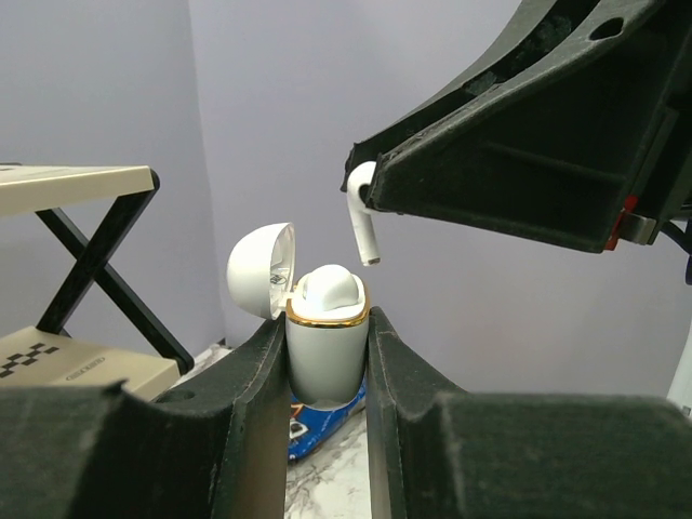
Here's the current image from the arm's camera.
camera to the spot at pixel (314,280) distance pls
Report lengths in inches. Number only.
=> 4
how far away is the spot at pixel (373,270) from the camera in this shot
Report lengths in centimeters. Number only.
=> 80
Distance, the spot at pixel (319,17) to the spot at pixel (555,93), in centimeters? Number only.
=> 70
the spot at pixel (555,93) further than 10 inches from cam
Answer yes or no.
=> no
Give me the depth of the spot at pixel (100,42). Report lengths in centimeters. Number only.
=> 65
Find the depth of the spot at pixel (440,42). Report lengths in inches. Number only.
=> 26
